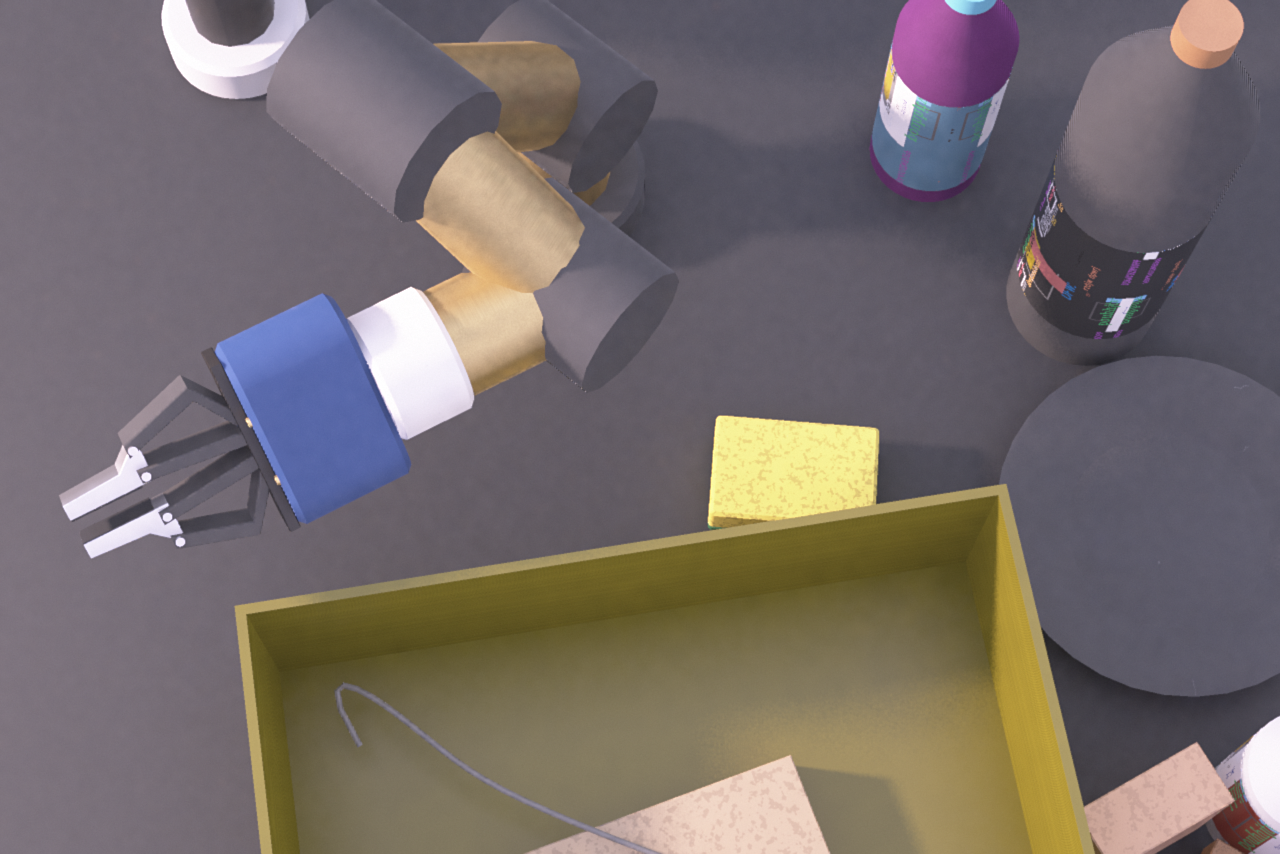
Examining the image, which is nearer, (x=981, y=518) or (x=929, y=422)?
(x=981, y=518)

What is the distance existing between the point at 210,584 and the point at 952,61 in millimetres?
503

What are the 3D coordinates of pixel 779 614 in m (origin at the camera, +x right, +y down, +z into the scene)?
(0.078, 0.105, 1.241)

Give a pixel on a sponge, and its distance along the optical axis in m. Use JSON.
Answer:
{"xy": [789, 470], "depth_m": 1.243}

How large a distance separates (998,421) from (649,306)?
27.7 centimetres

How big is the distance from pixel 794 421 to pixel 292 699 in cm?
32.7

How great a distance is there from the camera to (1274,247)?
1.33m

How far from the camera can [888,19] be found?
1380 mm

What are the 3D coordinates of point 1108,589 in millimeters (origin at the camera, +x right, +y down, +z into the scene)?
(264, 91, 1247)

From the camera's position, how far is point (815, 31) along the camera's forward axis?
1377 millimetres

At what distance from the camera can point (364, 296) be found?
1.31m

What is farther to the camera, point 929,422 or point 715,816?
point 929,422

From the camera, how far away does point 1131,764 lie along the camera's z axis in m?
1.22

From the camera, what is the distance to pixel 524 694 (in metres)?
1.22

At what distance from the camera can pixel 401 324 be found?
1.07m

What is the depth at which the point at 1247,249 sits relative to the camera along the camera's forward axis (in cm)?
132.6

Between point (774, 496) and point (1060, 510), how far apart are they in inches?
6.54

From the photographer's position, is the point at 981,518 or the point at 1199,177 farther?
the point at 981,518
